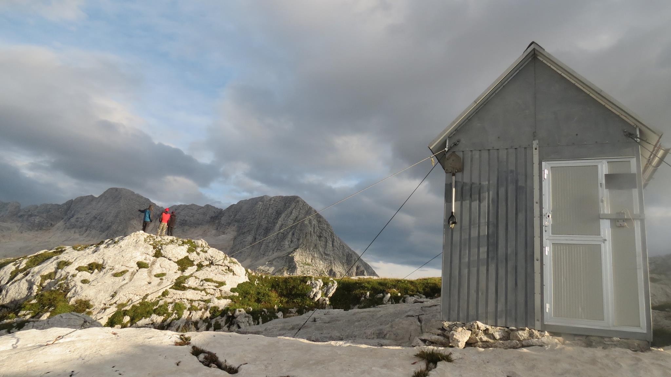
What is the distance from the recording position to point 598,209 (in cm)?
844

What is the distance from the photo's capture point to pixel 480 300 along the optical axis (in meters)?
8.85

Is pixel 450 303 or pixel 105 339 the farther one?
pixel 450 303

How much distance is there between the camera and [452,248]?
30.7 feet

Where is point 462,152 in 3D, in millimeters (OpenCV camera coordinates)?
(3494, -999, 9867)

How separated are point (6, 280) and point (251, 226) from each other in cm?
3949

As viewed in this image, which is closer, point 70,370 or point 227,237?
point 70,370

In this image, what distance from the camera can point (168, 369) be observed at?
19.2ft

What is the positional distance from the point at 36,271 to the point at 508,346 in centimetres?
1988

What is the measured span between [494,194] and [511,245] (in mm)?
1353

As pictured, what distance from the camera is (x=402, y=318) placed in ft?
36.4

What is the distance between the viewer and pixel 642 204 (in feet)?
26.5

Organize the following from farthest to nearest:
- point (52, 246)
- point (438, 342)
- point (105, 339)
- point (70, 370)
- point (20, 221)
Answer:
point (20, 221)
point (52, 246)
point (438, 342)
point (105, 339)
point (70, 370)

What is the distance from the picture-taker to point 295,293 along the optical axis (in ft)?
64.2

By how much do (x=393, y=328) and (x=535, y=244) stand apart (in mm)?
4553

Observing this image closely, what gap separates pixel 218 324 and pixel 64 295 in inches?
263

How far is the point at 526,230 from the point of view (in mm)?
8844

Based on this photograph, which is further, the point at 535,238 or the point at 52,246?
the point at 52,246

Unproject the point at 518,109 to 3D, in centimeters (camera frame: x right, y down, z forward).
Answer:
(489, -211, 955)

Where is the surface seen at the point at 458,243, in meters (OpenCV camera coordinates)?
(3.20, 1.42, 9.33)

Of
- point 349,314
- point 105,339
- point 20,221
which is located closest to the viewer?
point 105,339

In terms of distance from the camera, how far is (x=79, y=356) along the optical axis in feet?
20.1

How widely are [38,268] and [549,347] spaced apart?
68.4 ft
